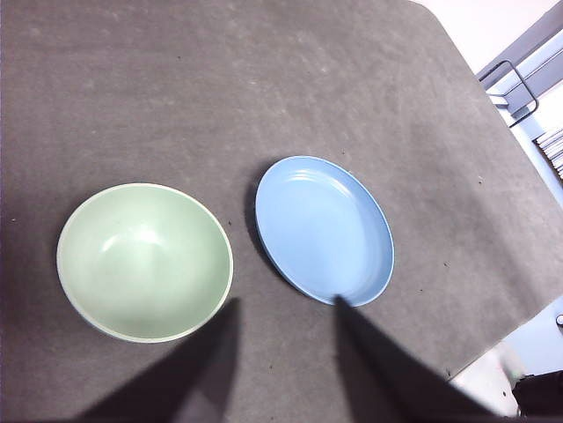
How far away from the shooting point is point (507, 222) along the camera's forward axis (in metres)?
0.756

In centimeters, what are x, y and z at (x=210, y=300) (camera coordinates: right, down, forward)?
(-6.7, 7.6, 34.4)

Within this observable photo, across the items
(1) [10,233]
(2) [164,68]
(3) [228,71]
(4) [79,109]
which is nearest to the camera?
(1) [10,233]

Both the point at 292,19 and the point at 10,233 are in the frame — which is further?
the point at 292,19

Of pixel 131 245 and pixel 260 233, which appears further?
pixel 260 233

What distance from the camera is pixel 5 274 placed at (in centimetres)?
31.5

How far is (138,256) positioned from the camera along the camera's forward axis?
0.367m

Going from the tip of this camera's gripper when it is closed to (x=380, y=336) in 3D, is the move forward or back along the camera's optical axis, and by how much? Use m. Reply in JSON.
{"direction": "back", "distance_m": 0.030}

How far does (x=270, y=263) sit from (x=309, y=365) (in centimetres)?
11.2

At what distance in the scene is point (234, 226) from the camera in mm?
442

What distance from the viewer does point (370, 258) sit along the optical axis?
0.512 metres

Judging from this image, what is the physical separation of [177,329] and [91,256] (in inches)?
3.78

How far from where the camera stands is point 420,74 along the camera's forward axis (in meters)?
0.873

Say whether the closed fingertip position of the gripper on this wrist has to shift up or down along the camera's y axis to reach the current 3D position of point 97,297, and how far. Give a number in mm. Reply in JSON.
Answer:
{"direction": "down", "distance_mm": 39}

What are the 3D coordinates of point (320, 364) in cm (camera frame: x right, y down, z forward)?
(3.4, 15.8, 41.5)

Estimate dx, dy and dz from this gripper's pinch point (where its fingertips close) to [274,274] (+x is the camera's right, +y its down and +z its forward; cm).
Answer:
(-1.6, 3.9, 31.5)

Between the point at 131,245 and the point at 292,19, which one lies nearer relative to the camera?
the point at 131,245

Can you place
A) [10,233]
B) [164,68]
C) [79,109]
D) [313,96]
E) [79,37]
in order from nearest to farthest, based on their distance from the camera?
1. [10,233]
2. [79,109]
3. [79,37]
4. [164,68]
5. [313,96]

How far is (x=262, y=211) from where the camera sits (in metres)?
0.451

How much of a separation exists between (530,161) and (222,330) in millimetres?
1046

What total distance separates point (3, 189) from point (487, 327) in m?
0.613

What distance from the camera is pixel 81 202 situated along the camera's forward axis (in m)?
0.373

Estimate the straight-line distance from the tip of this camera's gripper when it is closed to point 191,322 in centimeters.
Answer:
22.4

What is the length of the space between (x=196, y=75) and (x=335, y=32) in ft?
1.190

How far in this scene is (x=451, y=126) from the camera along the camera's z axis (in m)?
0.829

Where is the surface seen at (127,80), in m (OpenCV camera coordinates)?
(-0.185, -0.151, 0.462)

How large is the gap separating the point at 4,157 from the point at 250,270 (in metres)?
0.248
